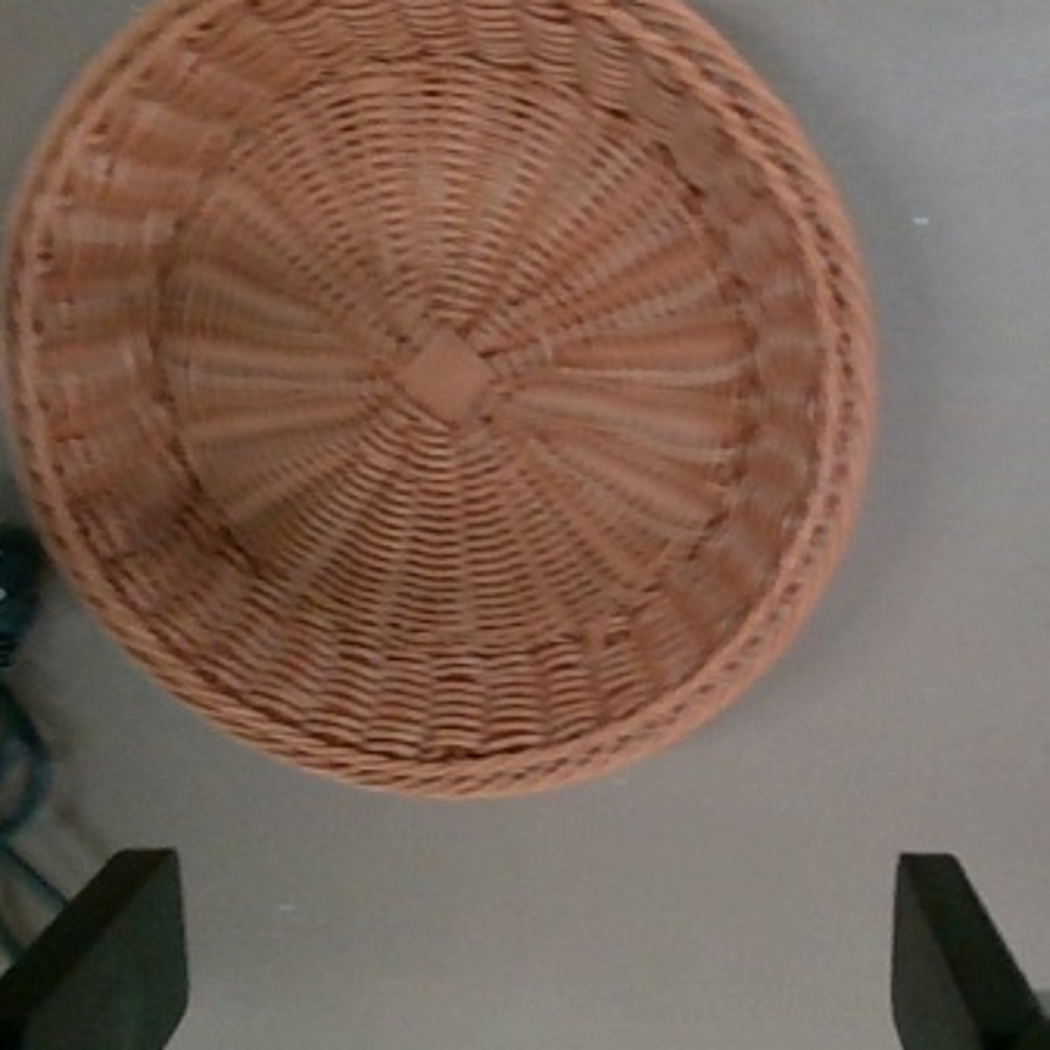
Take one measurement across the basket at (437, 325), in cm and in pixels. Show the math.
Physical size ~ 28.7 cm
Opposite edges: (1, 355), (870, 355)
Apparent size = 870 - 1 = 869 px
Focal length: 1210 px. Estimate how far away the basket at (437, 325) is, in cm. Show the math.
Depth = focal length * physical size / apparent size = 1210 * 28.7 / 869 = 40.0 cm
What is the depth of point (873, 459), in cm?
44.9
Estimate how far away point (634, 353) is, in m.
0.43
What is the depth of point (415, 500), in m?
0.45
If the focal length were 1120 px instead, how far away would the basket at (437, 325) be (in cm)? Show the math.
Depth = focal length * physical size / apparent size = 1120 * 28.7 / 869 = 37.0 cm
